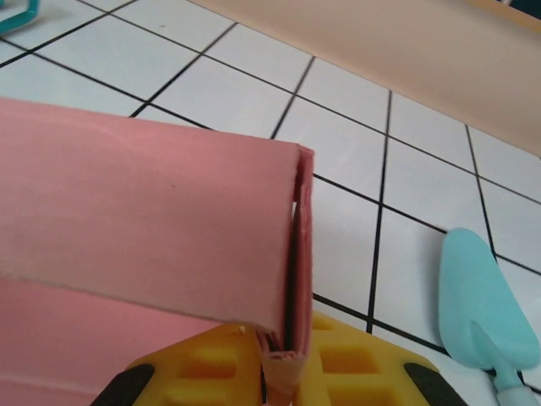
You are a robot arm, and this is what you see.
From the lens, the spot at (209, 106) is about 11.0 in away.
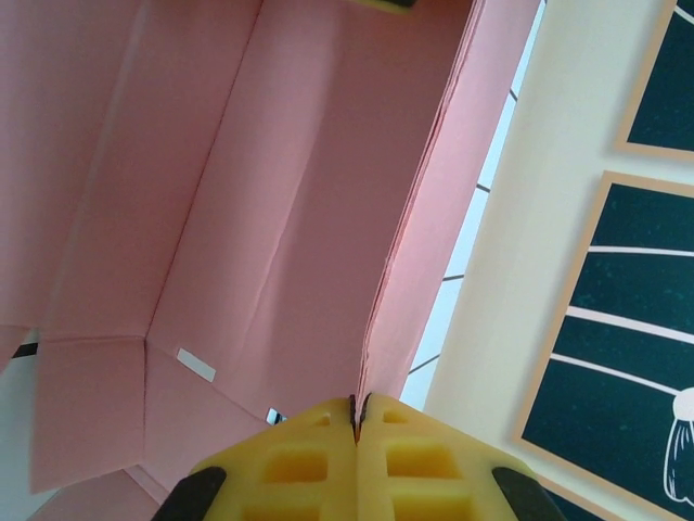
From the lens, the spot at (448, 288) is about 18.2 in away.
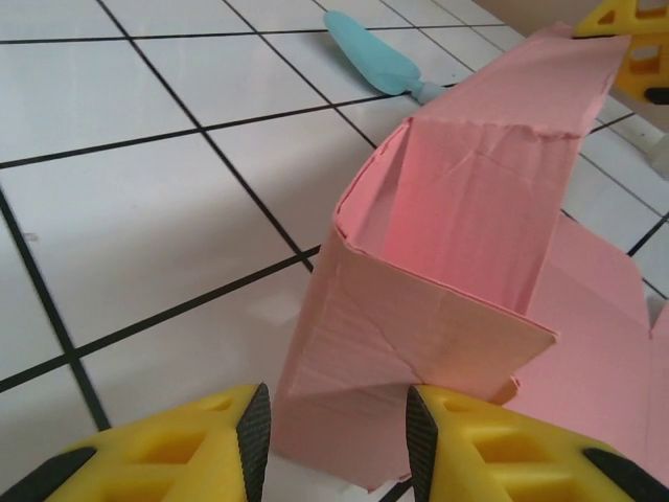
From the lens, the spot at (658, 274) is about 10.9 in away.
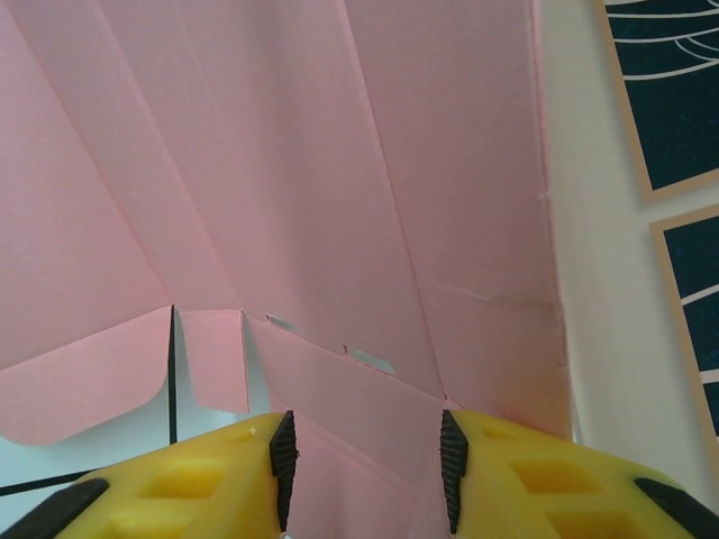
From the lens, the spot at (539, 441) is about 2.9 in away.
